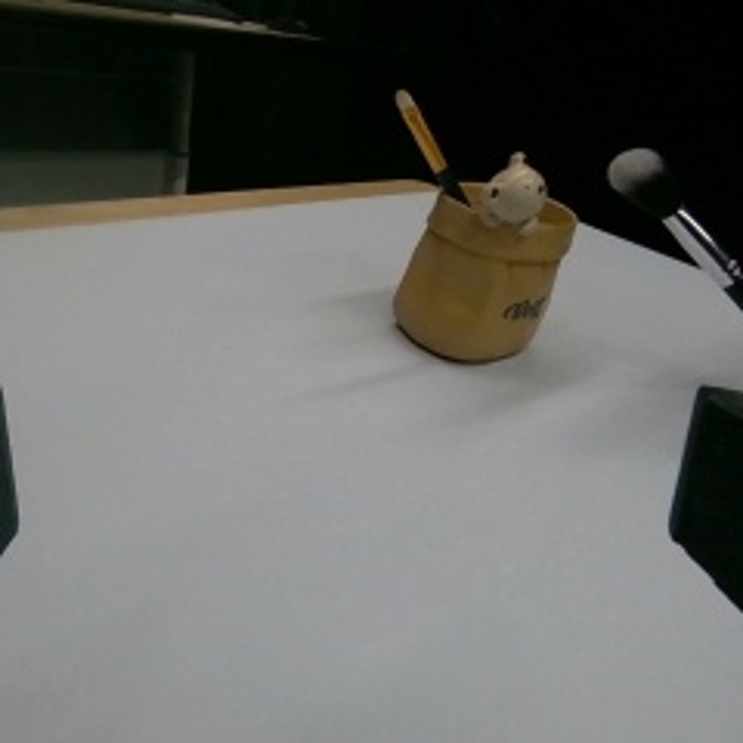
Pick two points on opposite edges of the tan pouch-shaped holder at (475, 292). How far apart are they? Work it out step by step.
Actual size ≈ 7.5 cm
Opposite edges: (419, 245), (550, 301)
Size in the image = sqrt((550 - 419)^2 + (301 - 245)^2) = 142 px
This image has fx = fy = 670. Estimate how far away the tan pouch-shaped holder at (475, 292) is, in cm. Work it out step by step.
Depth = focal length * actual size / size in the image = 670 * 7.5 / 142 = 35.4 cm
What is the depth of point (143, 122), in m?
1.753
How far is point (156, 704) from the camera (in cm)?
17.1
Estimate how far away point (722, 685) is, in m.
0.204
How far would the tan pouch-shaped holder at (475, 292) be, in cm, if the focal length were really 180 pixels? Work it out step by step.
Depth = focal length * actual size / size in the image = 180 * 7.5 / 142 = 9.5 cm
